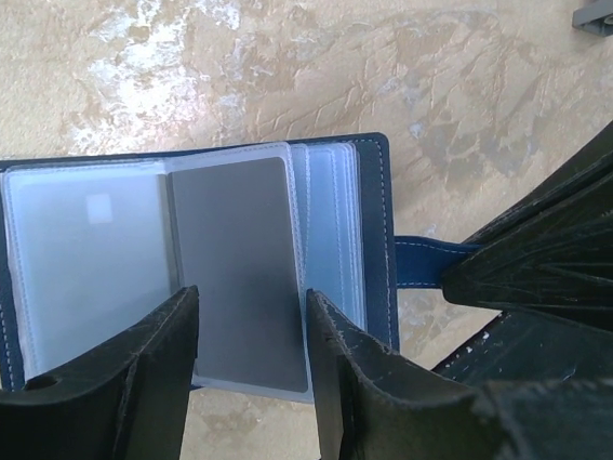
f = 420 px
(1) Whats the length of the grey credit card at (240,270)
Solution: 8.2 cm
